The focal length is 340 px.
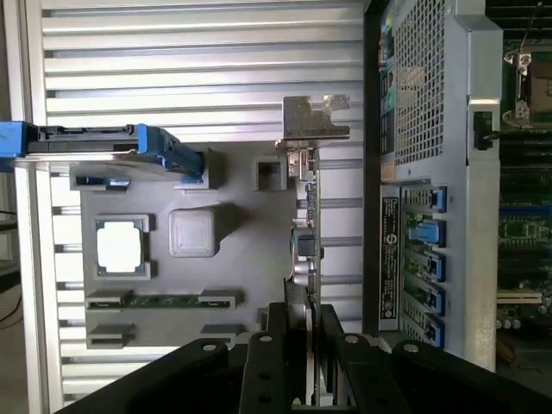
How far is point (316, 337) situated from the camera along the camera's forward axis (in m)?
0.13

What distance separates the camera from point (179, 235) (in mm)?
202

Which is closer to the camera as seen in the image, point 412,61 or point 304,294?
point 304,294

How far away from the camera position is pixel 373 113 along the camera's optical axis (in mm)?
322

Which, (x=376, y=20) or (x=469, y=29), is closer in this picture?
(x=469, y=29)

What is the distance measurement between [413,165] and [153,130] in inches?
6.96

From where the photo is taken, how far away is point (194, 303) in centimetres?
32.2

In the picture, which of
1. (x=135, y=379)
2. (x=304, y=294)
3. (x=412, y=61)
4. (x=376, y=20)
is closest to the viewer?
(x=135, y=379)

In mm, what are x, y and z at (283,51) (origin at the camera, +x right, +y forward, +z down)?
(8, 339, -160)

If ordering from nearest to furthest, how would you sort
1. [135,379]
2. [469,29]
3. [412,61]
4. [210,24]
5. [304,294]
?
[135,379]
[304,294]
[469,29]
[412,61]
[210,24]

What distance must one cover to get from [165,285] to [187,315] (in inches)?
1.47

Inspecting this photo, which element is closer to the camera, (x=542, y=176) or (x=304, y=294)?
(x=304, y=294)

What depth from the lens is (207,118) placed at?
345mm

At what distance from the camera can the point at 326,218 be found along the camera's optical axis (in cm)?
34.7

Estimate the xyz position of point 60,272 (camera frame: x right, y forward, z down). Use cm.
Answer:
(-22.4, 35.2, 6.5)

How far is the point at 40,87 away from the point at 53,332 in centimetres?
25.6

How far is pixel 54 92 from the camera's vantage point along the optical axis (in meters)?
0.35

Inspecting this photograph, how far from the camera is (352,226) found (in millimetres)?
346

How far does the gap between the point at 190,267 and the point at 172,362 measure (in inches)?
10.12

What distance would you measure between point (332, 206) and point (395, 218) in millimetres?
62

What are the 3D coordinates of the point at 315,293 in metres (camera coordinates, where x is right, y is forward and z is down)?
(0.017, 0.142, 0.035)

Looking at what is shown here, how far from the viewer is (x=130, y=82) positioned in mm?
344

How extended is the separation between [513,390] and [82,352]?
395mm
